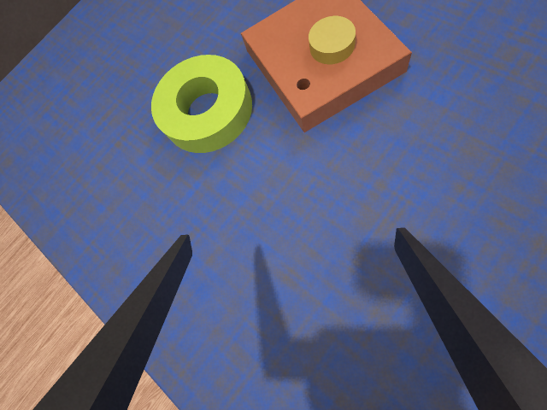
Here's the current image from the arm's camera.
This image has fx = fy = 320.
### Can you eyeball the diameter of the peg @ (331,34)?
roughly 0.03 m

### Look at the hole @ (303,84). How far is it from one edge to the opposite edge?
roughly 0.01 m

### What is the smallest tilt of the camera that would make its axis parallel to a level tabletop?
roughly 69°

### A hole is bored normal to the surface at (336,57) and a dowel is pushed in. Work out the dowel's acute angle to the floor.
roughly 0°

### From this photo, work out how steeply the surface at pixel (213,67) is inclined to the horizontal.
roughly 0°

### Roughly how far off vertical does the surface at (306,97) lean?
roughly 90°

